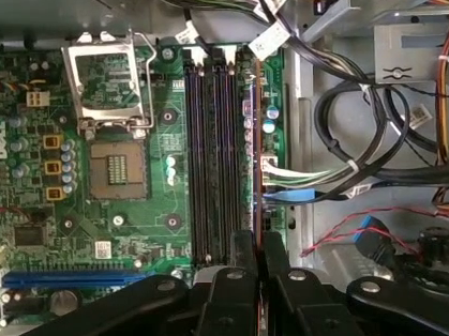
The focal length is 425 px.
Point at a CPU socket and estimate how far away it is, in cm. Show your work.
Location: (115, 171)
Opposite edges: (118, 143), (118, 199)
Apparent size = 199 - 143 = 56 px
Physical size ~ 4.0 cm
Distance = focal length * physical size / apparent size = 425 * 4.0 / 56 = 30.4 cm
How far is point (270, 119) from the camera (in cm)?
29.2
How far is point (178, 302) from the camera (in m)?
0.101
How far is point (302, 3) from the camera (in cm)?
29.4
